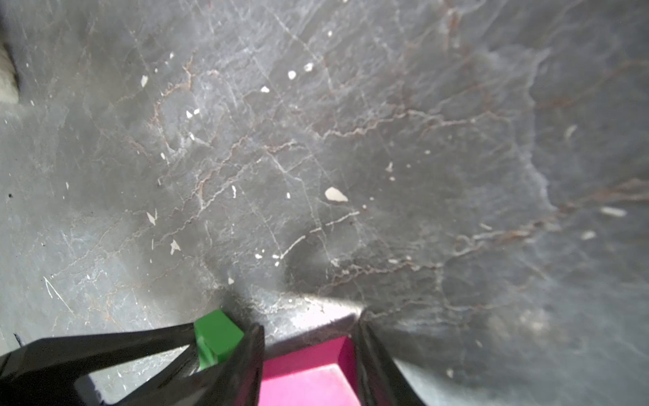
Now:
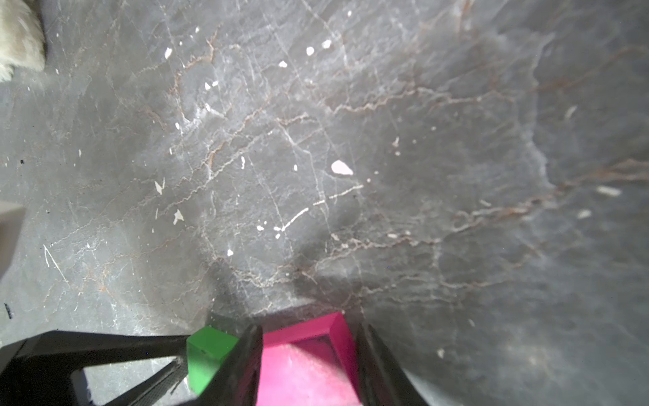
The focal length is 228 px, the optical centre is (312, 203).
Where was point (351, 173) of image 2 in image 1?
[346, 199]
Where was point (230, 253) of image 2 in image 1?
[231, 281]
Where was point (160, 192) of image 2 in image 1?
[154, 223]
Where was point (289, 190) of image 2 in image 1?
[284, 218]
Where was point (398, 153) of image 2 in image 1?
[392, 178]
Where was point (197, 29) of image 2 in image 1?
[171, 55]
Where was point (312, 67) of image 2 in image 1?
[296, 91]
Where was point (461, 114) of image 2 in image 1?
[455, 136]
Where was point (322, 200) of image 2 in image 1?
[319, 227]
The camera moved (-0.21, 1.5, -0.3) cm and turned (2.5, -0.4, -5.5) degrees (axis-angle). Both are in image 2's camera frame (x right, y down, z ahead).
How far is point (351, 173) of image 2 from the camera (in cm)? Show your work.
In image 1: (346, 199)
Lens distortion: small
With the camera's turn undone = (346, 199) rotated by (-2.5, 0.4, 5.5) degrees = (347, 212)
Disparity in y = 212 − 173 = 39 px
Pixels from centre = 212 − 203 = 9 px
Depth = (focal length × move down − pixels from centre × move ahead) ÷ disparity = (228 × 1.5 − 9 × (-0.3)) ÷ 39 = (342 − (-2.7)) ÷ 39 = 344.7 ÷ 39 = 8.8 cm
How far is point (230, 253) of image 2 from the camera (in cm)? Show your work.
In image 1: (231, 281)
Lens distortion: small
With the camera's turn undone = (231, 281) rotated by (-2.5, 0.4, 5.5) degrees = (224, 284)
Disparity in y = 284 − 253 = 31 px
Pixels from centre = 284 − 203 = 81 px
Depth = (focal length × move down − pixels from centre × move ahead) ÷ disparity = (228 × 1.5 − 81 × (-0.3)) ÷ 31 = (342 − (-24.3)) ÷ 31 = 366.3 ÷ 31 = 11.8 cm
